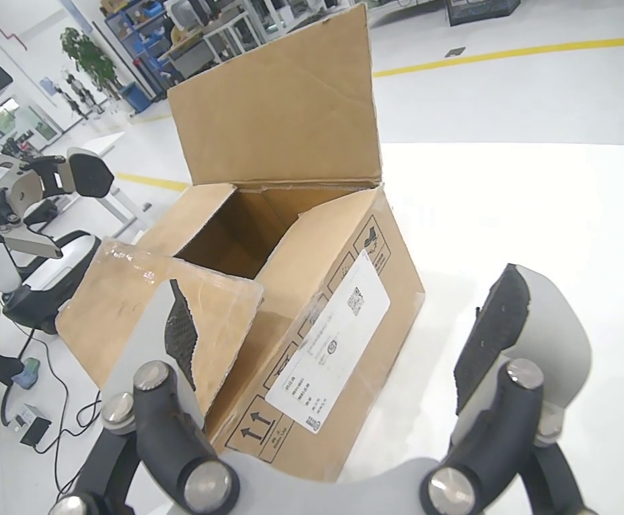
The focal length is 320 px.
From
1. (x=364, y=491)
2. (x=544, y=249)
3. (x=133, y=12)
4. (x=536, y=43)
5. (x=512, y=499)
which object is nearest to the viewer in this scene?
(x=364, y=491)

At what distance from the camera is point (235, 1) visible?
15.088ft

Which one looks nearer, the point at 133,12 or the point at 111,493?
the point at 111,493

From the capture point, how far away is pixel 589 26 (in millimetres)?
1655

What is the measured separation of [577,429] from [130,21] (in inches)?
270.01

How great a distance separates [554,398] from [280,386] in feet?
0.551

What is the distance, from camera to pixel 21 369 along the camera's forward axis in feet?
6.238

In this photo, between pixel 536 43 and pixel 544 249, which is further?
pixel 536 43

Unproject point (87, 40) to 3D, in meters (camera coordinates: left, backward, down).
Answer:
(3.504, -5.095, -3.368)

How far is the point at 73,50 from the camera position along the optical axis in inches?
202.34

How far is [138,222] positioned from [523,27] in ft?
10.005

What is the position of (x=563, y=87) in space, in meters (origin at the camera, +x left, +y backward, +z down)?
(-1.185, -1.421, -0.814)

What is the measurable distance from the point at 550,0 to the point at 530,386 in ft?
10.358

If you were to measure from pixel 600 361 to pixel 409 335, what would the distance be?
0.166 metres

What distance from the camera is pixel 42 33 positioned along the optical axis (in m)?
5.118

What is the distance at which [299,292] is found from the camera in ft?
0.728

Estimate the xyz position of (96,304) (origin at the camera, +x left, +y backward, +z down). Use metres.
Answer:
(0.216, -0.326, 0.047)

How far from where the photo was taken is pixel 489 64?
1.860 m

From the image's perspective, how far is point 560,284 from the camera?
0.943 feet

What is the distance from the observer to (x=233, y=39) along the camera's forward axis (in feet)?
16.141

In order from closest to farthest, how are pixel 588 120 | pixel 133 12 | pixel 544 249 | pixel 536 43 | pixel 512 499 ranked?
pixel 512 499
pixel 544 249
pixel 588 120
pixel 536 43
pixel 133 12

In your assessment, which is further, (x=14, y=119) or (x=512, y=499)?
(x=14, y=119)

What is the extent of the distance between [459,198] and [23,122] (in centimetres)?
716.6
